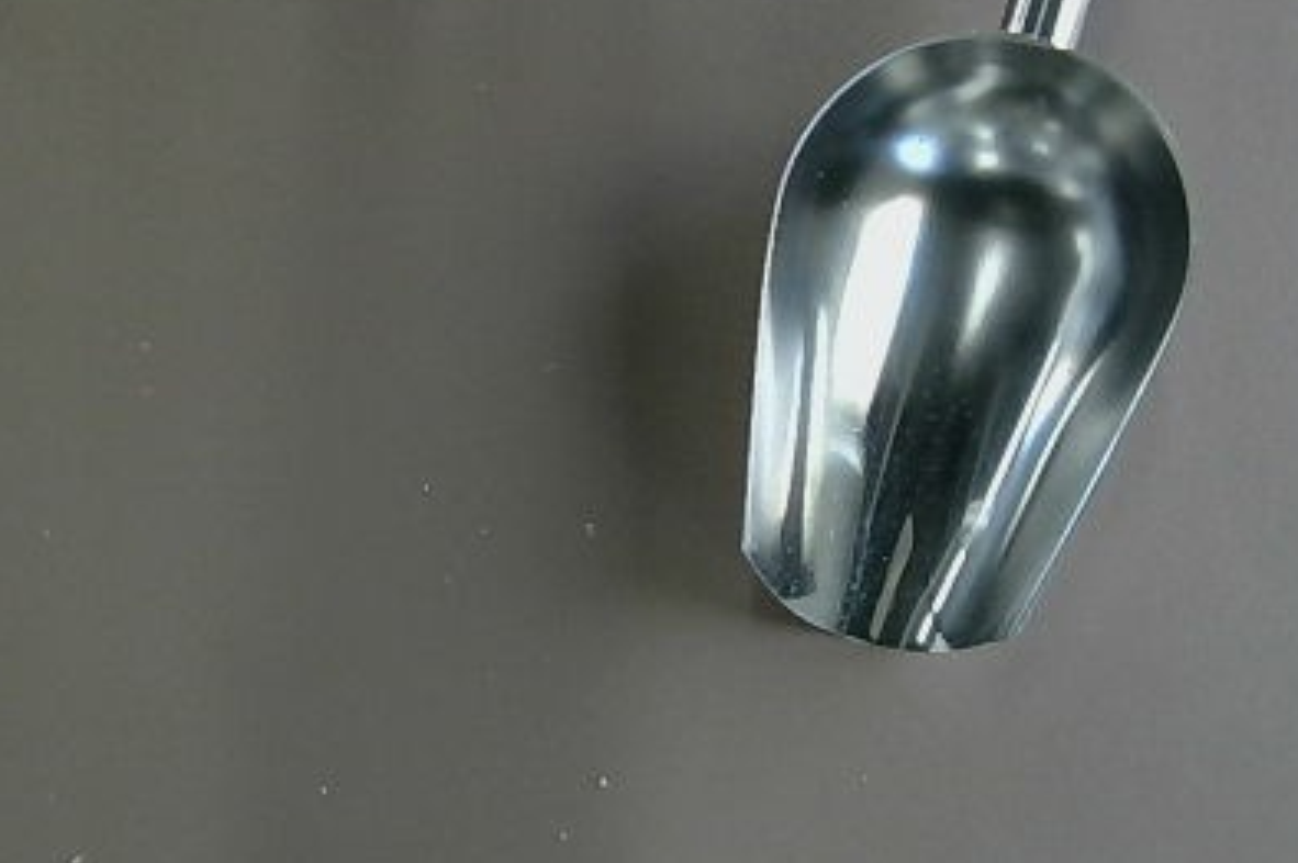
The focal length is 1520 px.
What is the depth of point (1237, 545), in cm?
38.1
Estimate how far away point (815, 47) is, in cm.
39.9
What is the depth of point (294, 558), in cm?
38.9
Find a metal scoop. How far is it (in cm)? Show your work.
Pixel: (976, 245)
Endpoints: (811, 122), (1176, 174)
Apparent size = √((1176 − 811)² + (174 − 122)²) = 369 px
Actual size ≈ 8.5 cm
Distance = focal length × actual size / apparent size = 1520 × 8.5 / 369 = 35.0 cm
